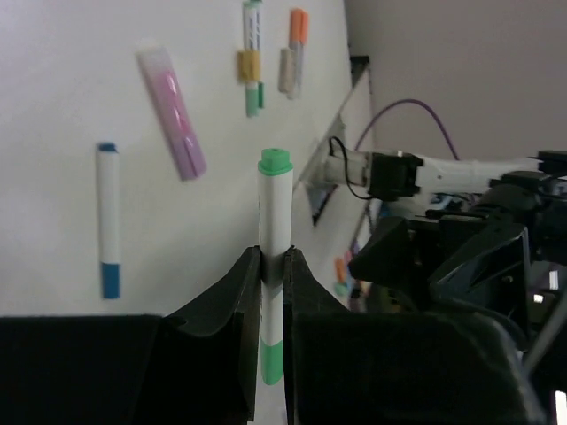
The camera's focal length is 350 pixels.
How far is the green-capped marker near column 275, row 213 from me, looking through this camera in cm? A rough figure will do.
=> 13 cm
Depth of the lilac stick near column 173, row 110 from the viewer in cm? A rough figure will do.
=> 30 cm
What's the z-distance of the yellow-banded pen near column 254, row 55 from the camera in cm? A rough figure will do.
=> 38 cm
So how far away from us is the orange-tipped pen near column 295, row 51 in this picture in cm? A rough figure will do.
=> 48 cm
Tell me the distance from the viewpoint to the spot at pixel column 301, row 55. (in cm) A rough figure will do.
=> 49 cm
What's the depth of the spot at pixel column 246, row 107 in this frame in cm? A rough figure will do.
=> 41 cm
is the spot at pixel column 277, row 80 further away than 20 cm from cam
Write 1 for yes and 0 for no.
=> 1
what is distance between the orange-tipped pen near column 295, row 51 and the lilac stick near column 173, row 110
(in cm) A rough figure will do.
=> 25 cm
